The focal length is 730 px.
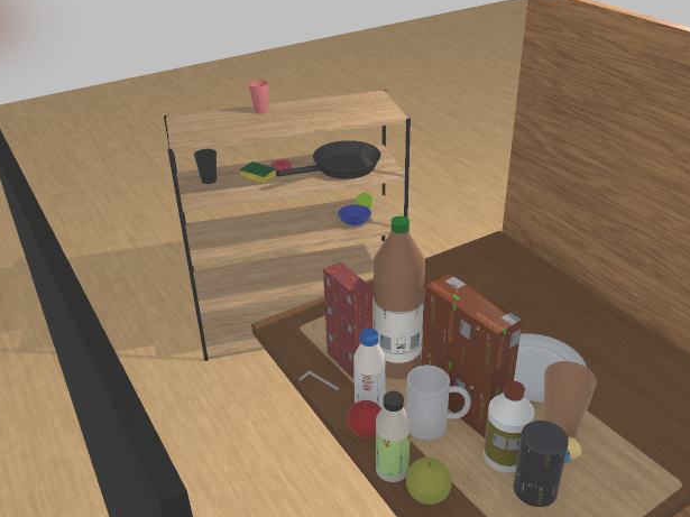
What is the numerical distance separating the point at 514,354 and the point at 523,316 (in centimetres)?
34.6

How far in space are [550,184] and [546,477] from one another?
28.58 inches

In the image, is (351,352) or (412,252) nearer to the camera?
(412,252)

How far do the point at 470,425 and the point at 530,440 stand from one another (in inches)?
7.54

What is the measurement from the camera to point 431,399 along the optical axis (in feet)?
3.787

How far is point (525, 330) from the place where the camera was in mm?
1436

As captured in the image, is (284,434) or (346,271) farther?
(284,434)

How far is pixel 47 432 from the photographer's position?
242.6cm

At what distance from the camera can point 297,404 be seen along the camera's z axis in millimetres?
2506

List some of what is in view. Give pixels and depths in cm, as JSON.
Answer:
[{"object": "can", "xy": [540, 463], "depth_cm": 103.6}, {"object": "bottle", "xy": [393, 439], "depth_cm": 108.3}, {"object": "box", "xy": [346, 313], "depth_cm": 126.3}]

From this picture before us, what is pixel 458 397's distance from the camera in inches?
48.22

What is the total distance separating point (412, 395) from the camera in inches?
45.97

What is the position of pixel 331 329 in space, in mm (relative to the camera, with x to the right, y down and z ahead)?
(-25, 130, 1336)

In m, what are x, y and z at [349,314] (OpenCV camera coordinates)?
(0.008, 0.097, 1.254)

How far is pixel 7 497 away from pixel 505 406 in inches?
69.41

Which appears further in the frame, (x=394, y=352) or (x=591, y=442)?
(x=394, y=352)

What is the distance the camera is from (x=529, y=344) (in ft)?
4.541

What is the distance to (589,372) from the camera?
3.841 ft
